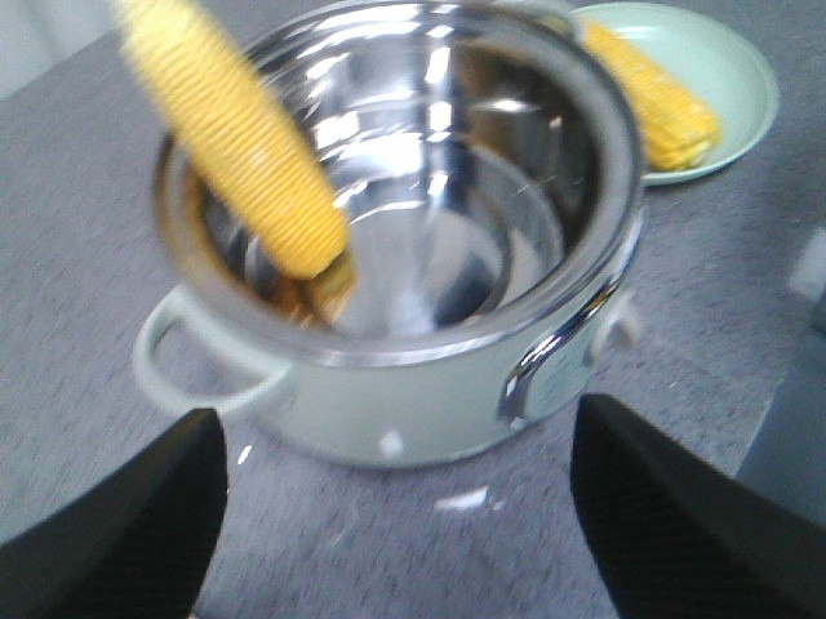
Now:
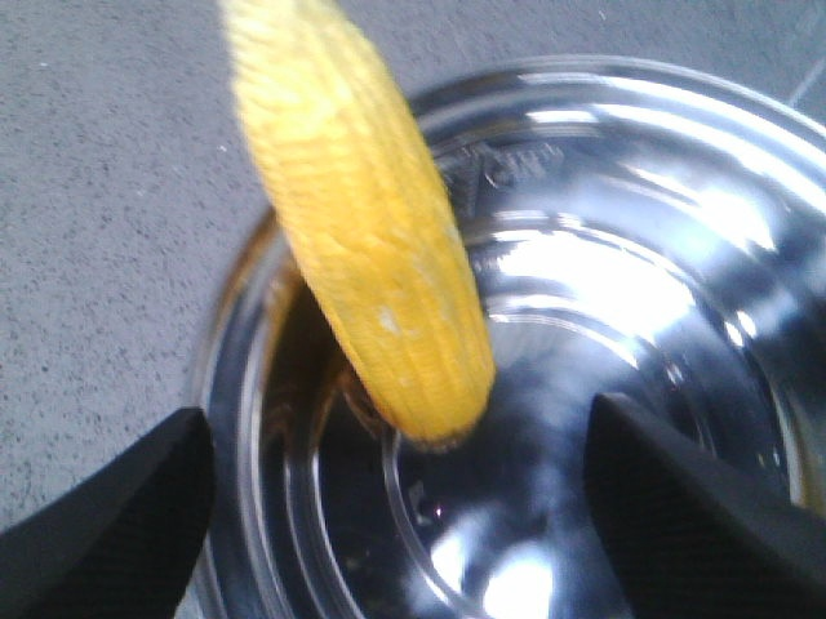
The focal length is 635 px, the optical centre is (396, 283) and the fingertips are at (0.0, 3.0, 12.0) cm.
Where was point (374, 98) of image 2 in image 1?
[203, 16]
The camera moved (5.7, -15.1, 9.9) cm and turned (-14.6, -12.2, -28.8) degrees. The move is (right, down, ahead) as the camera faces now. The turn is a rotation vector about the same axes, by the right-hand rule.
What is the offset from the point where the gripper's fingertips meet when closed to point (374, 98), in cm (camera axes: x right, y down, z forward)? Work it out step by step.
In image 1: (203, 16)
Lens distortion: small
Corrected for the turn = (203, 16) rotated by (14.6, 12.2, 28.8) degrees = (535, -227)
Parallax in y = -227 - 98 = -325 px
Pixels from centre = -227 - 283 = -510 px
Depth = (focal length × move down - pixels from centre × move ahead) / parallax = (635 × (-15.1) - (-510) × 9.9) / (-325) = (-9588.5 - (-5049)) / (-325) = -4539.5 / (-325) = 14.0 cm
Right of the camera = (x - centre x) × depth / focal length = (374 - 396) × 14.0 / 635 = -0.5 cm
Down from the camera = (y - centre y) × depth / focal length = (98 - 283) × 14.0 / 635 = -4.1 cm
Offset = (right, down, depth) - fingertips = (-0.5, -4.1, 14.0) - (0.0, 3.0, 12.0) = (-0.5, -7.1, 2.0) cm
Would closing now pinch that exact spot? no
